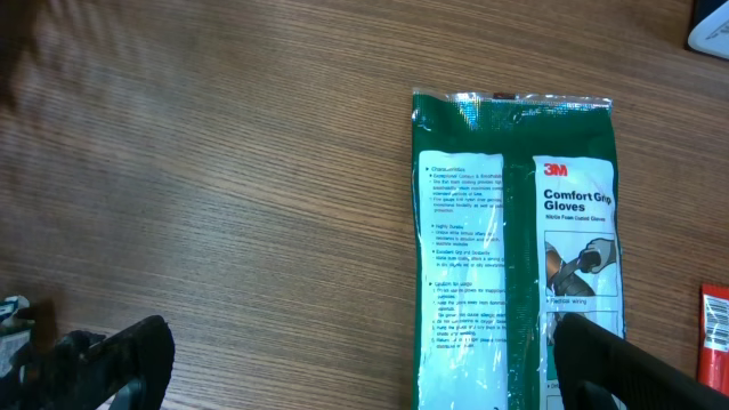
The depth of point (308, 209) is 23.4 centimeters.
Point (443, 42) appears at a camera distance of 25.3 centimeters.
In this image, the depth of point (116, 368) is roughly 6.8 centimeters.
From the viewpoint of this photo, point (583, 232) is 22.5 centimeters away.
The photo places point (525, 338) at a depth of 21.4 centimeters.
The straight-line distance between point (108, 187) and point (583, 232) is 29.5 centimeters.
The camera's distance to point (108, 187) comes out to 22.9 centimeters.
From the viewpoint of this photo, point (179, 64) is 24.2 centimeters away.
